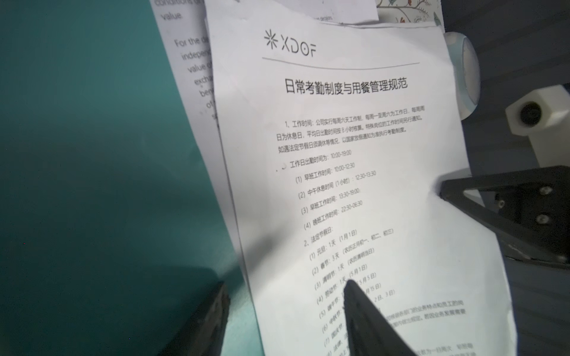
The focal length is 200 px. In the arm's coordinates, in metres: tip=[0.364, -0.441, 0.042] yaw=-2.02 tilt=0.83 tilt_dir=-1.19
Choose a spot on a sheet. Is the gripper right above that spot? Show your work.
Sheet: pixel (341, 132)
Spot straight below the gripper: (260, 279)
Offset right in the picture: about 0.062 m
Offset up in the picture: about 0.089 m
Picture right, in the arm's axes = (cos(yaw), sin(yaw)) = (cos(-2.02), sin(-2.02)) = (-0.434, -0.901)
Picture up, in the arm's axes = (-sin(yaw), cos(yaw)) = (0.901, -0.434)
Move = offset right * picture right + offset up * picture up = 0.062 * (-0.434, -0.901) + 0.089 * (0.901, -0.434) = (0.053, -0.094) m
Target = tip + move = (0.364, -0.441) + (0.053, -0.094) = (0.417, -0.535) m
Length of the move = sqrt(0.053^2 + (-0.094)^2) = 0.108 m
Lined up (within 0.02 m)? 0.108 >= 0.02, so no
